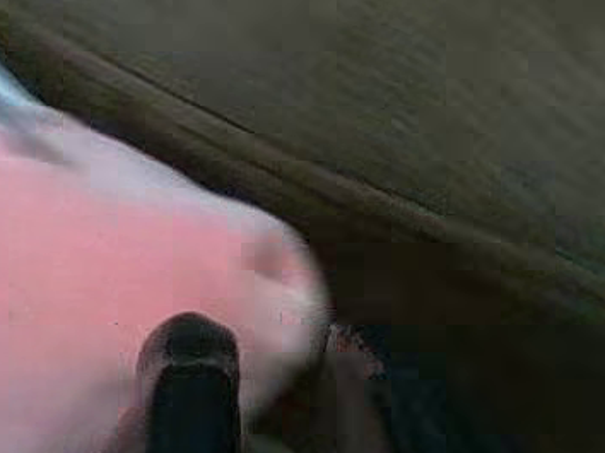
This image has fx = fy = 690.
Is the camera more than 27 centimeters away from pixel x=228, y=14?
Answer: nope
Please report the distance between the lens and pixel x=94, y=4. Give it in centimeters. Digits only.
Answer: 17.4
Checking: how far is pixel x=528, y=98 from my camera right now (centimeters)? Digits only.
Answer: 14.5
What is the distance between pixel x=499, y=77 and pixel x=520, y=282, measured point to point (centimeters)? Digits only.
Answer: 4.2
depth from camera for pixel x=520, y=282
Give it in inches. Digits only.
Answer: 5.8
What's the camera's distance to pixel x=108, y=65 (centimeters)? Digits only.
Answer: 17.5
